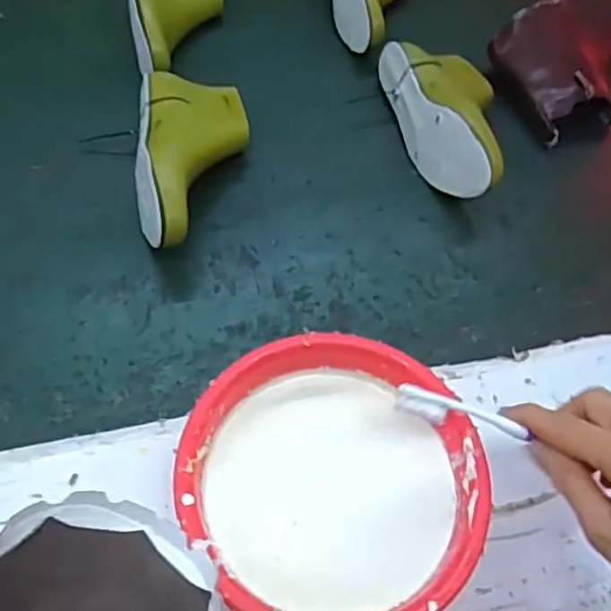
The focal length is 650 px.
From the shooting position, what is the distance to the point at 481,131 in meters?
0.643

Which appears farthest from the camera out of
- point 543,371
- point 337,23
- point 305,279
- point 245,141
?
point 337,23

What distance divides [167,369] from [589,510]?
34.4 cm

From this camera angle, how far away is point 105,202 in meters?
0.670

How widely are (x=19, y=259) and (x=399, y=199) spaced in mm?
383

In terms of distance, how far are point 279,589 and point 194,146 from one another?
410 millimetres

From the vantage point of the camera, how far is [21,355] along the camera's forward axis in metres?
0.556

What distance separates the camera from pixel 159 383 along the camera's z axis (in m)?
0.546

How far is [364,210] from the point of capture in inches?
26.34

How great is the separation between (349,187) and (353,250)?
0.267 ft

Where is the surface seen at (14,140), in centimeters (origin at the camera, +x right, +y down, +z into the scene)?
(-32.6, -18.5, 72.6)

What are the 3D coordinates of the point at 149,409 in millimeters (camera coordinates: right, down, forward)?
(-128, 86, 531)

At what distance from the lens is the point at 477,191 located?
647 mm

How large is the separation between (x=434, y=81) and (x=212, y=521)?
53.8 cm

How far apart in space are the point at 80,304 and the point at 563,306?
454mm

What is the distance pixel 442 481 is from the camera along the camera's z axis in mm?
430

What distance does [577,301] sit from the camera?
0.630 meters

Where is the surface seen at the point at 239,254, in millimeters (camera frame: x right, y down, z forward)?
(-64, -49, 631)

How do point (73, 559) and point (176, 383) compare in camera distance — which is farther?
point (176, 383)

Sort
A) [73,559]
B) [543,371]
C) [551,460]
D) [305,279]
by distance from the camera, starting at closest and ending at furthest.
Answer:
[73,559], [551,460], [543,371], [305,279]

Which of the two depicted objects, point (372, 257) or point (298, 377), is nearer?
point (298, 377)

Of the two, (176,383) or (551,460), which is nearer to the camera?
(551,460)

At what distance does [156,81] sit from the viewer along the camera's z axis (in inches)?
27.18
